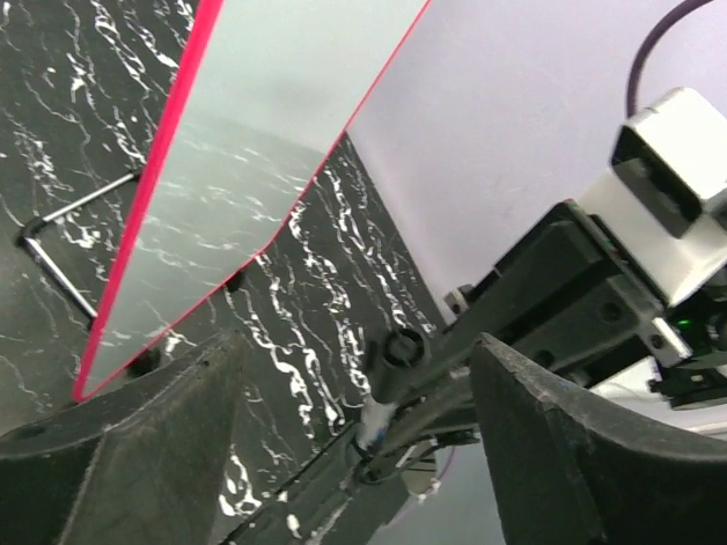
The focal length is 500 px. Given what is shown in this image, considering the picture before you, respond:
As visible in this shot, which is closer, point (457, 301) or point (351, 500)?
point (457, 301)

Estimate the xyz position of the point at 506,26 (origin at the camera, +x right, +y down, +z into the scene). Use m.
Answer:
(0.216, -0.371, 0.751)

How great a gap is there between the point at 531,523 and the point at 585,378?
15.4 centimetres

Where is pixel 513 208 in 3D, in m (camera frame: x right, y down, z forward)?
(0.254, -0.107, 0.846)

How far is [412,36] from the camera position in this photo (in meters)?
0.833

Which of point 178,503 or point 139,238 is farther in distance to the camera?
point 139,238

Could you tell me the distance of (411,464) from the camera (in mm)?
699

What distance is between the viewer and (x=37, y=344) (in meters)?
0.418

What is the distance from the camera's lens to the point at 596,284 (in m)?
0.199

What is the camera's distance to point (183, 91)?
199 mm

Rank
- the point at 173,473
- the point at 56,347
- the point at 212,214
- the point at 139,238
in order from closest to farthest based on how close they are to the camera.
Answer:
the point at 173,473, the point at 139,238, the point at 212,214, the point at 56,347

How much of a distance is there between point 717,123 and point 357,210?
0.686m

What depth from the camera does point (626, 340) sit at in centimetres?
20.9

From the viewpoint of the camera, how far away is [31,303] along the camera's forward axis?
425 mm

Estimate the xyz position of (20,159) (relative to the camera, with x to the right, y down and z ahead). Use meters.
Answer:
(-0.322, -0.106, 0.465)

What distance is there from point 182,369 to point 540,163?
769mm

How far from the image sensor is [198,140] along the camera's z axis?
0.784 ft

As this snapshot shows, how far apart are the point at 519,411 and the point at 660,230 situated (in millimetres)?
138

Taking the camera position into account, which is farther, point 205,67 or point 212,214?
point 212,214

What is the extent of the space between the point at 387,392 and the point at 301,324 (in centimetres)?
45.1

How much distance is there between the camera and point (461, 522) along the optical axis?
734 mm

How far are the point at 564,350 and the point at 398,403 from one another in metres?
0.071

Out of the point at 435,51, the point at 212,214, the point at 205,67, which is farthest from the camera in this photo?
the point at 435,51
